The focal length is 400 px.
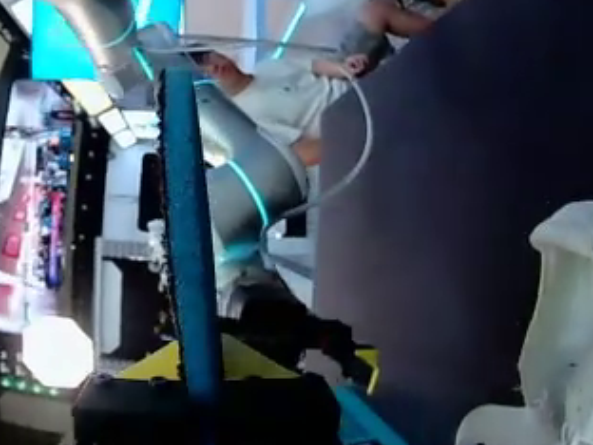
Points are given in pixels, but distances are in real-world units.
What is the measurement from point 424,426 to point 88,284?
5.892 meters

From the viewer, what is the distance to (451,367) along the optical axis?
492mm

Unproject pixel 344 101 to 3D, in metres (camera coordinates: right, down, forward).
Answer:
(0.120, -0.278, 0.912)

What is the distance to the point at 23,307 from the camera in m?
4.996

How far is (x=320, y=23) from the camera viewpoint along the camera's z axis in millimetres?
2028

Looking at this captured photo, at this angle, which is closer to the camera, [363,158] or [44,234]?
[363,158]

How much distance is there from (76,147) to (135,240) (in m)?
1.710

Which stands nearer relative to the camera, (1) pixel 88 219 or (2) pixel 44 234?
(2) pixel 44 234

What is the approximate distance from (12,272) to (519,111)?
6416 mm

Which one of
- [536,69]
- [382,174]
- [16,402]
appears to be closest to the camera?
[536,69]

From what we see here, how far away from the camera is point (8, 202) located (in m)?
4.879

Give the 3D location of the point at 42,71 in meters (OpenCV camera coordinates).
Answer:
(-1.045, -0.629, 1.351)

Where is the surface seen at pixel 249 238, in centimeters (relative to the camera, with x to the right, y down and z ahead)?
(-5.8, 2.0, 50.2)

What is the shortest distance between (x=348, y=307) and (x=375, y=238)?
0.593ft

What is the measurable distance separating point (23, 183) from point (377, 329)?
600.1 cm

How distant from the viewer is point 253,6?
2.176 metres

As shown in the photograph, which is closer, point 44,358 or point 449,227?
point 449,227

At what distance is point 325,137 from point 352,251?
34.3cm

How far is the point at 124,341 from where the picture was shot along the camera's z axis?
5353 millimetres

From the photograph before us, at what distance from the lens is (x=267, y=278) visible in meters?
0.461

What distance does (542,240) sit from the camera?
0.242 metres

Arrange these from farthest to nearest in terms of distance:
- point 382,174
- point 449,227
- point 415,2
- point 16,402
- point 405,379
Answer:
point 16,402 > point 415,2 > point 382,174 > point 405,379 > point 449,227

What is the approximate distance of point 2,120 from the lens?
4844 mm
